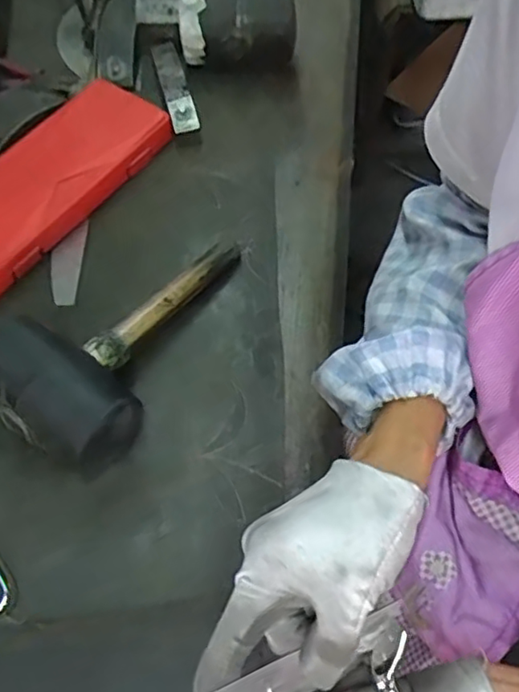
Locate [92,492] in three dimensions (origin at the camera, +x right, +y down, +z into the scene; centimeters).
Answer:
(-12.4, 10.9, 44.2)

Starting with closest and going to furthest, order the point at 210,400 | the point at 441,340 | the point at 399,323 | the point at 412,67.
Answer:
the point at 441,340, the point at 399,323, the point at 210,400, the point at 412,67

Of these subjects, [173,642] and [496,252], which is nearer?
[496,252]

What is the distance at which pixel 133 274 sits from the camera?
55.9 centimetres

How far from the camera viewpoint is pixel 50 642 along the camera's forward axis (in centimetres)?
37.9

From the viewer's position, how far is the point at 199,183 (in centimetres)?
60.7

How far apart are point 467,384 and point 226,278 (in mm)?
270

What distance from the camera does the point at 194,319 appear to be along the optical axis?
20.58 inches

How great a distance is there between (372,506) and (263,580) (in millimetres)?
59

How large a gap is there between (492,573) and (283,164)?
43.0 cm

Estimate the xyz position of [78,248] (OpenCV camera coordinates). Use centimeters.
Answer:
(-16.7, -8.9, 56.7)

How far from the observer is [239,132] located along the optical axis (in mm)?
648

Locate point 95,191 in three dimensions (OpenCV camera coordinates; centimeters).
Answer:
(-15.2, -14.2, 57.3)

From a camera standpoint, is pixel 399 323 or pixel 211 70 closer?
pixel 399 323

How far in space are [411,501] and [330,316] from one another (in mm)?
267

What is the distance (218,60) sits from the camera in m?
0.656

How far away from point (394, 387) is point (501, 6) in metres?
0.178

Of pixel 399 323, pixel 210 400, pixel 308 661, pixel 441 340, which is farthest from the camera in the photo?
pixel 210 400

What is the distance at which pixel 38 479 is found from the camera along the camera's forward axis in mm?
456

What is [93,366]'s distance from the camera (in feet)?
1.470

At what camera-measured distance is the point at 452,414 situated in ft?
1.068

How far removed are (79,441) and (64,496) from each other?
73 mm

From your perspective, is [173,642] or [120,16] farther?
[120,16]
